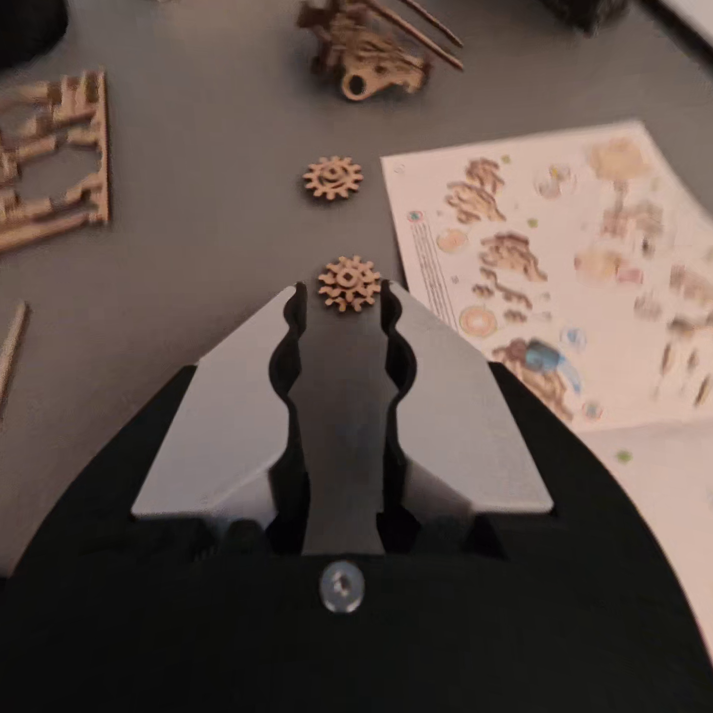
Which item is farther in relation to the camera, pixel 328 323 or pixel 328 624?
pixel 328 323

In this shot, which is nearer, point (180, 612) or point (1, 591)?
point (180, 612)

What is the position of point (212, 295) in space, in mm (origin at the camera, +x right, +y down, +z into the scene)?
(-68, -31, 178)

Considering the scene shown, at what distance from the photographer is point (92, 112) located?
0.703ft

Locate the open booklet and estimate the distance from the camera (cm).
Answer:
[584, 282], 16.5 cm

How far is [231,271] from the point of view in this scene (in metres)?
0.182

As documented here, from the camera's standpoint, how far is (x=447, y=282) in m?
0.170

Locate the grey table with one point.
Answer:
[198, 307]

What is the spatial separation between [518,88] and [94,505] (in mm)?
271

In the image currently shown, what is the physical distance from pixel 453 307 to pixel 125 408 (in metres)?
0.146

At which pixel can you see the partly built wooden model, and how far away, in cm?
(366, 45), 18.8 cm

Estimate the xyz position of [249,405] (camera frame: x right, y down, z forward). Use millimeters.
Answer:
(-23, 10, 84)

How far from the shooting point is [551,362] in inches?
6.06

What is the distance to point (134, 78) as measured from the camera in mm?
229

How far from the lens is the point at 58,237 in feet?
0.630

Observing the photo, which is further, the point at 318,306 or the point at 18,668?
the point at 318,306

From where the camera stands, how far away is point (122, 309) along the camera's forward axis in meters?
0.177

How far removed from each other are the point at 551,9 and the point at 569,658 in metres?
0.332

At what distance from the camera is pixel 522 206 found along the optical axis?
184mm

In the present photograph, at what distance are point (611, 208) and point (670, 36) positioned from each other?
0.145 metres

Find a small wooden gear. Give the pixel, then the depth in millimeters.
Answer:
(349, 282), 168 millimeters
